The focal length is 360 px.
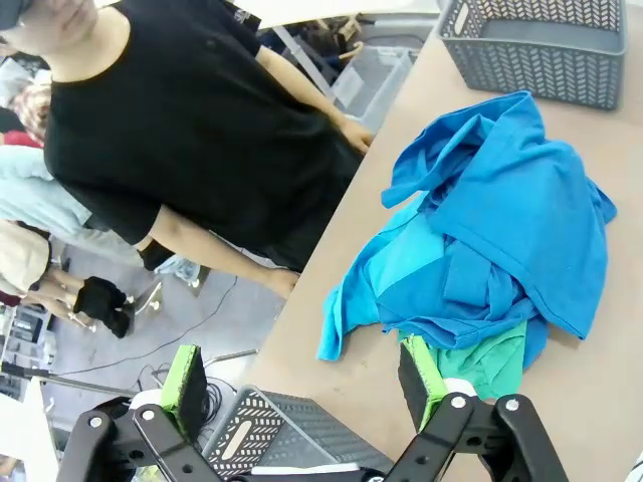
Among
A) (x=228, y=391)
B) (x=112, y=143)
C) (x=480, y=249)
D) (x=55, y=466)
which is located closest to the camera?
(x=480, y=249)

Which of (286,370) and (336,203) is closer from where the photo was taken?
(286,370)

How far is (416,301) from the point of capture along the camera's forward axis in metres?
0.367

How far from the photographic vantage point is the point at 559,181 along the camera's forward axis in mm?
316

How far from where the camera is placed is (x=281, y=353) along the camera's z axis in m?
0.590

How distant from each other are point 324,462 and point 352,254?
327 mm

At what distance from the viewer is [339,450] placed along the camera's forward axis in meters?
0.374

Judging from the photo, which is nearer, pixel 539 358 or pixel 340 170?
pixel 539 358

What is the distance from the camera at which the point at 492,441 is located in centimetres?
8.6

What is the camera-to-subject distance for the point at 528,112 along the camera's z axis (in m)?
0.330

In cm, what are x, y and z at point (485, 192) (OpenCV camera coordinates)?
(17.2, -5.3, 35.0)

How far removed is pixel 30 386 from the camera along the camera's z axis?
1.406 m

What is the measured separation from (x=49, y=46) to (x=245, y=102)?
356 mm

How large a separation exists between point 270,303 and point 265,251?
1.047m

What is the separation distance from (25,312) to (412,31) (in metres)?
5.159

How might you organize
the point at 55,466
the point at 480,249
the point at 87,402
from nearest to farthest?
the point at 480,249 → the point at 55,466 → the point at 87,402

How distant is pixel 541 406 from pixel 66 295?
2.925m

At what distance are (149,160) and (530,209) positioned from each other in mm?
552

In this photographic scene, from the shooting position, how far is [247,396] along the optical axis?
45.1 centimetres

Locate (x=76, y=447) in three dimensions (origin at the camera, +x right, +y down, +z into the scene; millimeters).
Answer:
(-63, 53, 68)

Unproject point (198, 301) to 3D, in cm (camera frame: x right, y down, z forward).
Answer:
(-75.5, 36.3, 216.3)

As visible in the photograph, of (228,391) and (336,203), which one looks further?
(228,391)

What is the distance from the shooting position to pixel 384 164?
0.613m
